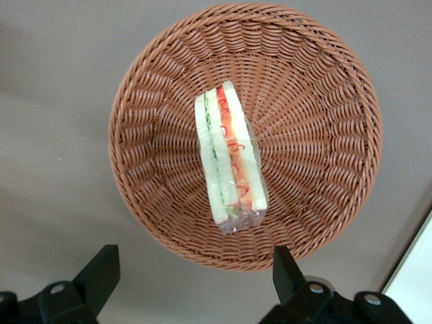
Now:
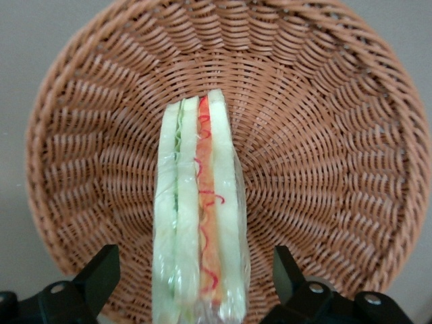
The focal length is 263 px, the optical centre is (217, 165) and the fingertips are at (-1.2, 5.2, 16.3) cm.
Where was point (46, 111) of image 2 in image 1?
[120, 113]
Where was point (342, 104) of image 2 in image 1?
[316, 76]
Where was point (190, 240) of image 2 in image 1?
[227, 172]
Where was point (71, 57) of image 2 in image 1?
[132, 75]
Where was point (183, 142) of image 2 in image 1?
[211, 118]
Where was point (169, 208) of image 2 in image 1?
[211, 157]
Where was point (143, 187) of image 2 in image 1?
[185, 159]
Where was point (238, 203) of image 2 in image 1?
[253, 147]
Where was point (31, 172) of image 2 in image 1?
[113, 155]
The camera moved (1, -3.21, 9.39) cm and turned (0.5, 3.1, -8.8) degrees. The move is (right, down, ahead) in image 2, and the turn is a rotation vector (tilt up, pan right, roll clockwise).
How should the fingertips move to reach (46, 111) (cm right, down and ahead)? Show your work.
Same point in image 1: (120, 113)
Lens distortion: small
Without the rotation = (120, 113) rotated by (-0.5, -3.1, 8.8) degrees = (113, 99)
Parallax in x = 113 - 46 = 67 px
Pixels from centre = 113 - 217 = -104 px
Depth = (focal length * move right - pixels from centre * move ahead) / parallax = (263 * 1 - (-104) * 9.39) / 67 = (263 - (-976.56)) / 67 = 1239.56 / 67 = 18.5 cm
Right of the camera ~ -12.2 cm
Down from the camera ~ -3.9 cm
From the fingertips = (right, down, depth) - fingertips = (-12.2, -3.9, 18.5) - (-1.2, 5.2, 16.3) = (-11.0, -9.1, 2.2) cm
Between the fingers? no
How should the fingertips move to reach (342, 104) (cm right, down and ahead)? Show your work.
Same point in image 1: (316, 76)
Lens distortion: small
Without the rotation = (316, 76) rotated by (-0.5, -3.1, 8.8) degrees = (312, 95)
Parallax in x = 312 - 342 = -30 px
Pixels from centre = 312 - 217 = 95 px
Depth = (focal length * move right - pixels from centre * move ahead) / parallax = (263 * 1 - 95 * 9.39) / (-30) = (263 - 892.05) / (-30) = -629.05 / (-30) = 21.0 cm
Right of the camera = (x - centre x) * depth / focal length = (342 - 217) * 21.0 / 263 = 10.0 cm
Down from the camera = (y - centre y) * depth / focal length = (104 - 165) * 21.0 / 263 = -4.9 cm
From the fingertips = (right, down, depth) - fingertips = (10.0, -4.9, 21.0) - (-1.2, 5.2, 16.3) = (11.2, -10.1, 4.7) cm
Between the fingers? no
